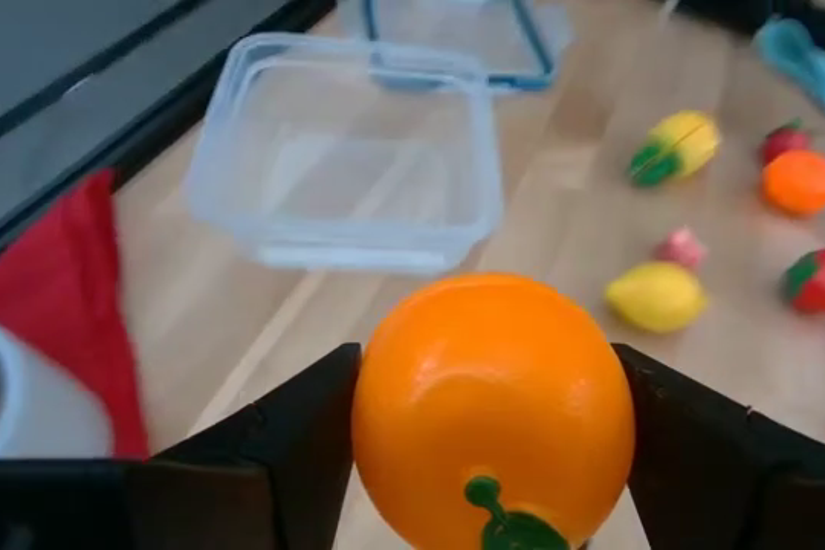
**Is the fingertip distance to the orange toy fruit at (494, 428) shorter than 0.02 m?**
No

